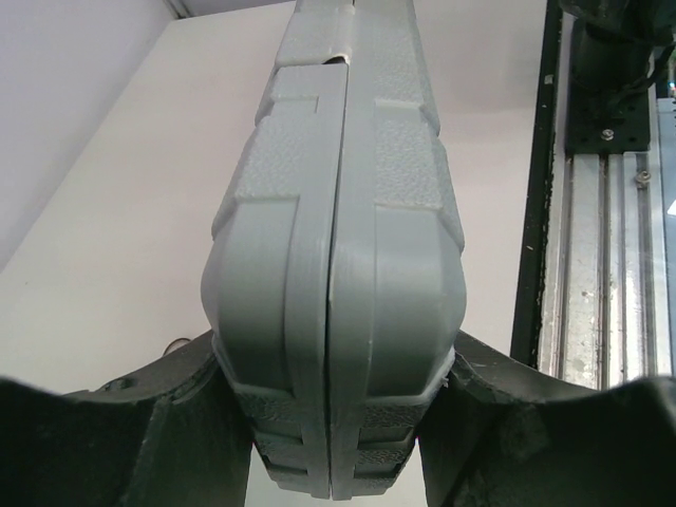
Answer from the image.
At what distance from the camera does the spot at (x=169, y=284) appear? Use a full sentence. The depth of the spot at (x=169, y=284) is 0.489 m.
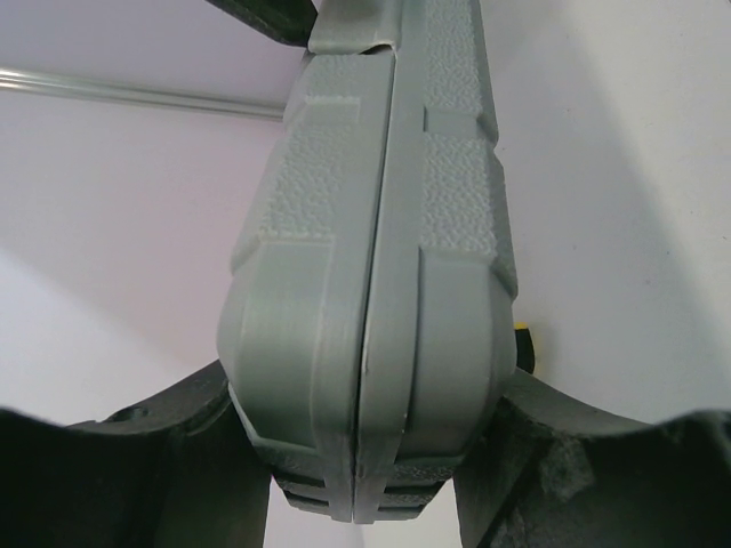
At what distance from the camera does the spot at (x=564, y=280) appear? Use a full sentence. The depth of the spot at (x=564, y=280) is 0.340 m.
